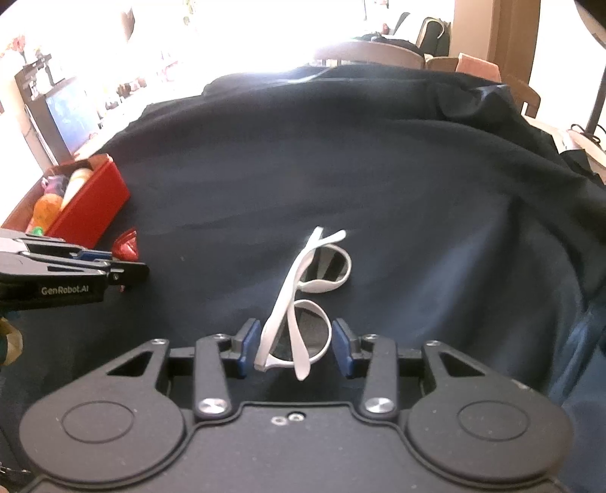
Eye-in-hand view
Please report the distance between the lens and point (352, 321).
[A] 13.1 inches [B] 7.1 inches
-> [B] 7.1 inches
Please report the distance between the lens and point (246, 457).
[A] 0.9 inches [B] 1.7 inches [C] 0.5 inches [D] 2.9 inches
-> [B] 1.7 inches
What is the distance between point (317, 105) and point (371, 58), measured point to point?
[A] 27.2 inches [B] 16.7 inches [C] 10.3 inches
-> [A] 27.2 inches
I need to know: is point (340, 215) nearer the camera than point (438, 291) is?
[A] Yes [B] No
-> [B] No
Give me the range from the camera to point (371, 58).
[A] 167.1 inches [B] 29.7 inches [C] 94.0 inches [D] 52.9 inches
-> [B] 29.7 inches
Point (317, 105): how much farther than point (536, 323)?
[A] 6.8 inches [B] 3.4 inches [C] 0.9 inches [D] 1.7 inches
-> [A] 6.8 inches
